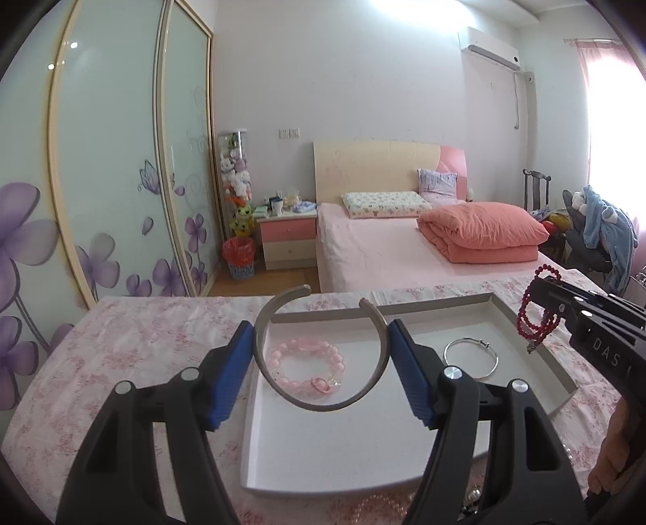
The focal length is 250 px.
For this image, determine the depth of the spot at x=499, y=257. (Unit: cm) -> 104.6 centimetres
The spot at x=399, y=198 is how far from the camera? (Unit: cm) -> 186.6 centimetres
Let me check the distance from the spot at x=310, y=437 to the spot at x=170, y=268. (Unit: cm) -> 141.2 centimetres
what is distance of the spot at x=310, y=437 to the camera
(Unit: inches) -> 7.0 inches
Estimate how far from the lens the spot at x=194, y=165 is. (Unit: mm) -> 1557 millimetres
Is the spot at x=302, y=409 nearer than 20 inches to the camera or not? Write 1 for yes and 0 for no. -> 1
